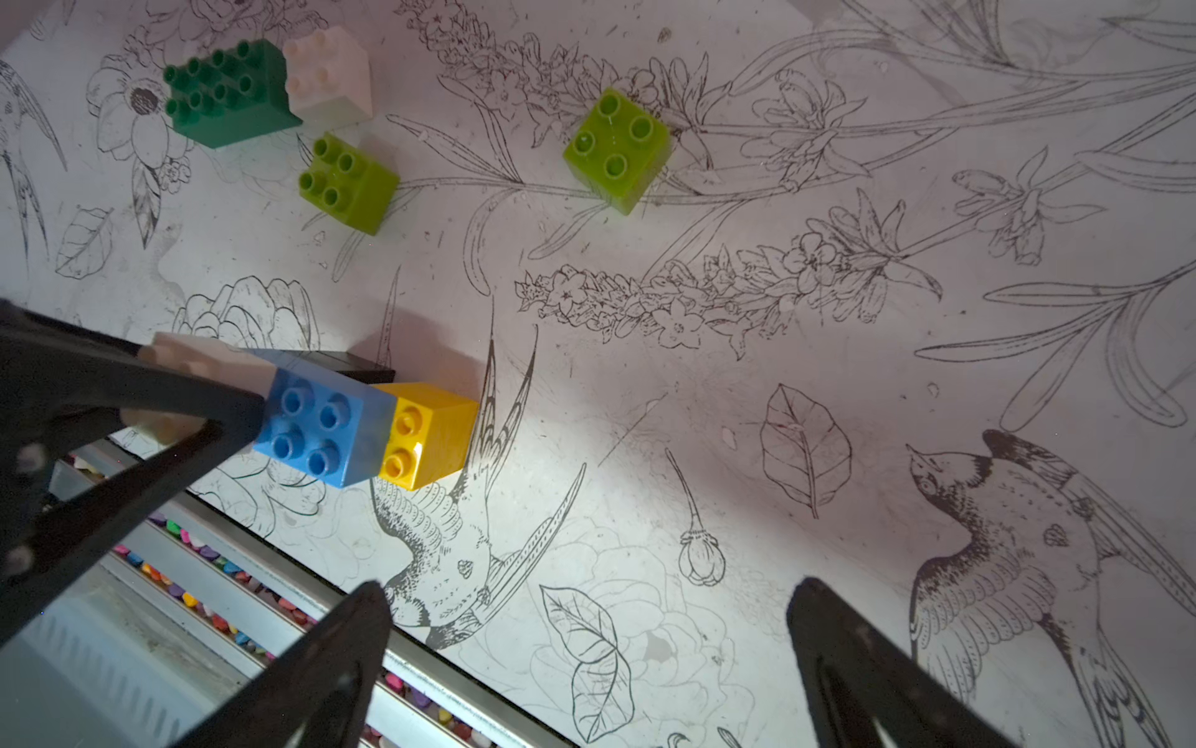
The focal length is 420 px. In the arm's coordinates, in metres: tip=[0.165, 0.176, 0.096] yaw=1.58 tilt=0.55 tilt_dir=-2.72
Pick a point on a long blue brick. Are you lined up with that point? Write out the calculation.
Long blue brick: pixel (326, 429)
Where the gripper would land: (640, 499)
Offset right in the image ≈ -0.101 m
Offset up in the image ≈ 0.032 m
Image right, in the arm's axes = (cos(yaw), sin(yaw)) = (cos(1.58), sin(1.58)) = (-0.009, 1.000)
Image up, in the arm's axes = (-sin(yaw), cos(yaw)) = (-1.000, -0.009)
Move = offset right · image right + offset up · image up = -0.101 · (-0.009, 1.000) + 0.032 · (-1.000, -0.009) = (-0.031, -0.101) m
Target = tip + move = (0.165, 0.176) + (-0.031, -0.101) = (0.134, 0.075) m
Distance to move = √((-0.031)² + (-0.101)²) = 0.106 m
Lined up (within 0.02 m)? 0.106 ≥ 0.02, so no
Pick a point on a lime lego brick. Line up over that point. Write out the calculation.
Lime lego brick: pixel (616, 154)
Where the gripper would land: (640, 499)
Offset right in the image ≈ -0.006 m
Offset up in the image ≈ 0.130 m
Image right, in the arm's axes = (cos(yaw), sin(yaw)) = (cos(1.58), sin(1.58)) = (-0.009, 1.000)
Image up, in the arm's axes = (-sin(yaw), cos(yaw)) = (-1.000, -0.009)
Move = offset right · image right + offset up · image up = -0.006 · (-0.009, 1.000) + 0.130 · (-1.000, -0.009) = (-0.130, -0.007) m
Target = tip + move = (0.165, 0.176) + (-0.130, -0.007) = (0.035, 0.169) m
Distance to move = √((-0.130)² + (-0.007)²) = 0.130 m
Already lined up (within 0.02 m)? 0.130 ≥ 0.02, so no
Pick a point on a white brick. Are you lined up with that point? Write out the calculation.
White brick: pixel (330, 97)
Where the gripper would land: (640, 499)
Offset right in the image ≈ -0.145 m
Offset up in the image ≈ 0.173 m
Image right, in the arm's axes = (cos(yaw), sin(yaw)) = (cos(1.58), sin(1.58)) = (-0.009, 1.000)
Image up, in the arm's axes = (-sin(yaw), cos(yaw)) = (-1.000, -0.009)
Move = offset right · image right + offset up · image up = -0.145 · (-0.009, 1.000) + 0.173 · (-1.000, -0.009) = (-0.172, -0.147) m
Target = tip + move = (0.165, 0.176) + (-0.172, -0.147) = (-0.007, 0.029) m
Distance to move = √((-0.172)² + (-0.147)²) = 0.226 m
Lined up (within 0.02 m)? 0.226 ≥ 0.02, so no
